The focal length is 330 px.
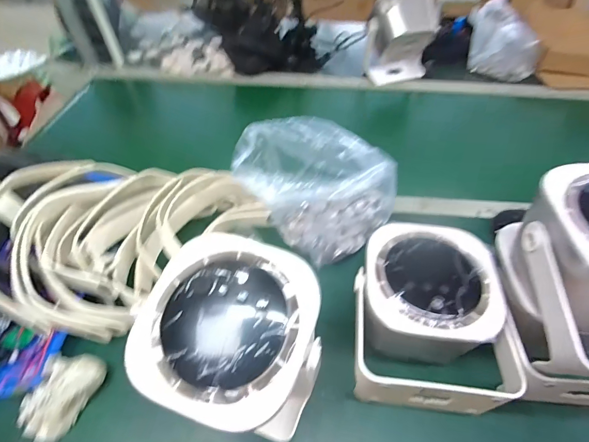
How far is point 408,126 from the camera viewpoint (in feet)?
3.20

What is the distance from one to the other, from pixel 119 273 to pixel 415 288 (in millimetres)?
378

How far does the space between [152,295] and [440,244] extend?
30.4 centimetres

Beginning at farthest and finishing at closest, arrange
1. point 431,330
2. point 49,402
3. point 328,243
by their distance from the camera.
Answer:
point 328,243
point 49,402
point 431,330

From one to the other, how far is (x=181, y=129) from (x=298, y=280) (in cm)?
72.9

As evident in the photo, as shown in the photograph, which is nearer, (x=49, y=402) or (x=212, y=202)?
(x=49, y=402)

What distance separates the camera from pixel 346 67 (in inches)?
40.90

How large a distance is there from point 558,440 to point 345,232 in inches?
13.27

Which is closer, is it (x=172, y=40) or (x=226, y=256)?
(x=226, y=256)

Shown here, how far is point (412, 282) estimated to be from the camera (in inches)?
13.41

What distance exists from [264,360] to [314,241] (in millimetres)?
241

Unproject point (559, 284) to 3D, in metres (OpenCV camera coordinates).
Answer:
(0.225, 0.054, 0.265)

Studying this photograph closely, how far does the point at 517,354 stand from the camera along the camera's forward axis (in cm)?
30.6

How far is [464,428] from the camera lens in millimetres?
336

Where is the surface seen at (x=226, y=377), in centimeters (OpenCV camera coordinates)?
(-5.0, 11.8, 24.8)

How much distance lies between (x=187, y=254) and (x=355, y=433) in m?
0.26

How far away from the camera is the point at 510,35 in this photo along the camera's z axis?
819 millimetres

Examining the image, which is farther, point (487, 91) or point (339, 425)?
point (487, 91)

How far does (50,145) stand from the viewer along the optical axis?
83.0 cm

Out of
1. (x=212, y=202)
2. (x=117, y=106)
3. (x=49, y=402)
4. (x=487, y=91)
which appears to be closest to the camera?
(x=49, y=402)

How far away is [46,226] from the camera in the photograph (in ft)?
1.47

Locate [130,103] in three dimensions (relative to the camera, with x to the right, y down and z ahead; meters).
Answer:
(-0.461, -0.332, 0.964)

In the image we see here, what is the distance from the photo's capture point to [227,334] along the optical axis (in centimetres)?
26.2
